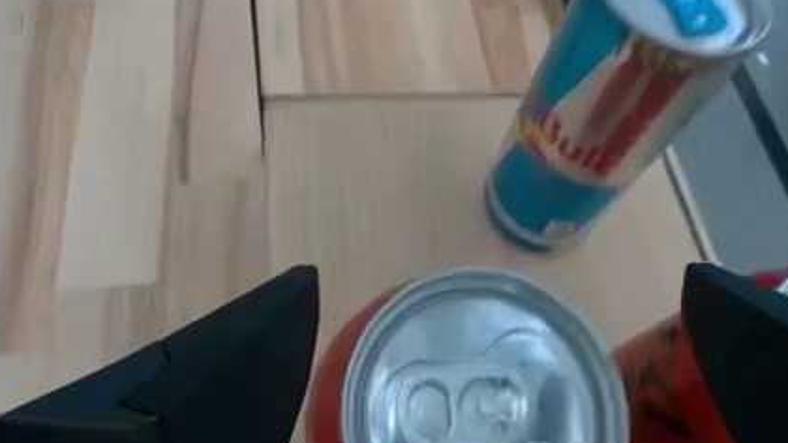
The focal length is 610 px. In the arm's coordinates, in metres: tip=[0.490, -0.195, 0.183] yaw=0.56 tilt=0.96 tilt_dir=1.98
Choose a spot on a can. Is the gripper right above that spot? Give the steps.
Can: at (479, 410)
Going straight down, the gripper lands at: (491, 309)
Error right in the picture ~ -0.003 m
Error up in the picture ~ -0.020 m
Picture right, in the arm's axes = (cos(yaw), sin(yaw)) = (cos(0.56), sin(0.56)) = (0.847, 0.531)
Picture up, in the arm's axes = (-sin(yaw), cos(yaw)) = (-0.531, 0.847)
Move = error right * picture right + error up * picture up = -0.003 * (0.847, 0.531) + (-0.020) * (-0.531, 0.847) = (0.008, -0.019) m
Goal = tip + move = (0.490, -0.195) + (0.008, -0.019) = (0.498, -0.214) m
Distance to move = sqrt(0.008**2 + (-0.019)**2) = 0.021 m
Lined up (within 0.02 m)? 0.021 >= 0.02, so no
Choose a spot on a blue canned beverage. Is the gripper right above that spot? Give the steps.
Blue canned beverage: at (670, 10)
Going straight down, the gripper lands at: (491, 309)
Error right in the picture ~ 0.050 m
Error up in the picture ~ 0.085 m
Picture right, in the arm's axes = (cos(yaw), sin(yaw)) = (cos(0.56), sin(0.56)) = (0.847, 0.531)
Picture up, in the arm's axes = (-sin(yaw), cos(yaw)) = (-0.531, 0.847)
Move = error right * picture right + error up * picture up = 0.050 * (0.847, 0.531) + 0.085 * (-0.531, 0.847) = (-0.003, 0.099) m
Goal = tip + move = (0.490, -0.195) + (-0.003, 0.099) = (0.487, -0.096) m
Distance to move = sqrt((-0.003)**2 + 0.099**2) = 0.099 m
Lined up (within 0.02 m)? 0.099 >= 0.02, so no
